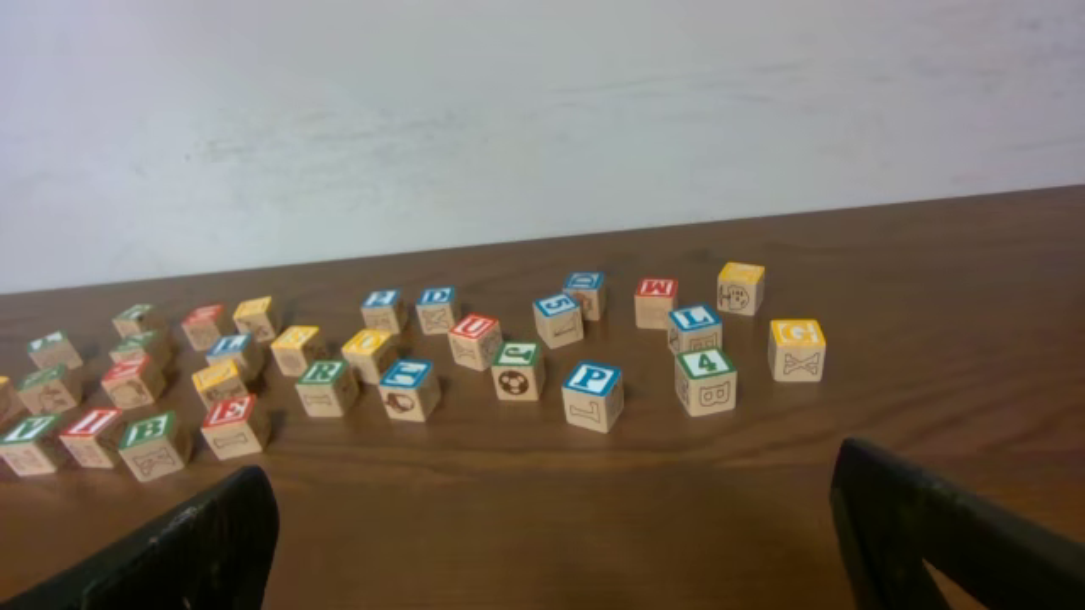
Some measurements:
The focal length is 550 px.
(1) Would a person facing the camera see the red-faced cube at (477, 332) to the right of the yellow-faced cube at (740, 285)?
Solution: Yes.
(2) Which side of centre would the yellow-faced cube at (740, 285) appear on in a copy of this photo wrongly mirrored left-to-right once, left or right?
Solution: Left.
